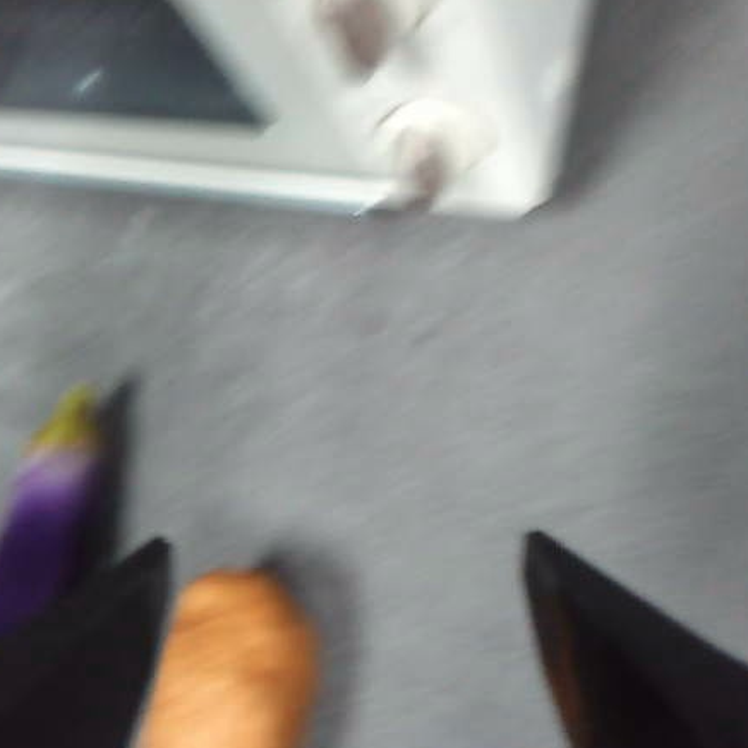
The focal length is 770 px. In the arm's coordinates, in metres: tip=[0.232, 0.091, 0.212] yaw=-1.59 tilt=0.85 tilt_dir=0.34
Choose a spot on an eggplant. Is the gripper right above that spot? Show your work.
Eggplant: pixel (43, 532)
Going straight down, the gripper lands at: (531, 644)
Gap right in the picture ≈ -0.200 m
Gap up in the picture ≈ 0.046 m
Picture right, in the arm's axes = (cos(yaw), sin(yaw)) = (cos(-1.59), sin(-1.59)) = (-0.019, -1.000)
Picture up, in the arm's axes = (-sin(yaw), cos(yaw)) = (1.000, -0.019)
Move = gap right · picture right + gap up · picture up = -0.200 · (-0.019, -1.000) + 0.046 · (1.000, -0.019) = (0.050, 0.199) m
Goal = tip + move = (0.232, 0.091) + (0.050, 0.199) = (0.282, 0.290) m
Distance to move = √(0.050² + 0.199²) = 0.205 m
Lined up (within 0.02 m)? 0.205 ≥ 0.02, so no
